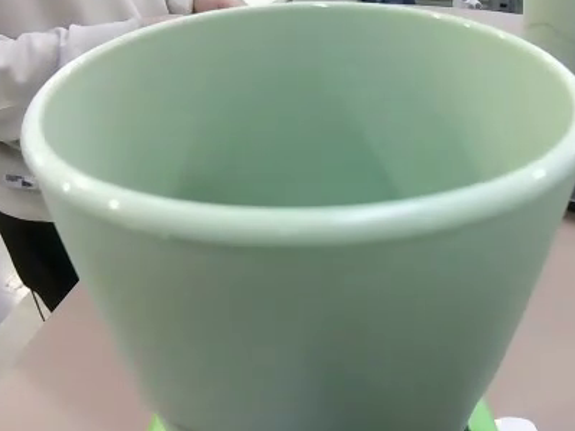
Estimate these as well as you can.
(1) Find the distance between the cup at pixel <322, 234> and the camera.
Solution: 4.7 cm
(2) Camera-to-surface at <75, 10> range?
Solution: 47.3 cm
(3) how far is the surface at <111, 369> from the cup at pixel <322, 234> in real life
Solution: 26.1 cm
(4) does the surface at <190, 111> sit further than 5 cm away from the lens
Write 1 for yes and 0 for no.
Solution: 1
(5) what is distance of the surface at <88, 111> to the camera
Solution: 8.0 cm
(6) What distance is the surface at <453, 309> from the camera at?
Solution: 5.5 cm
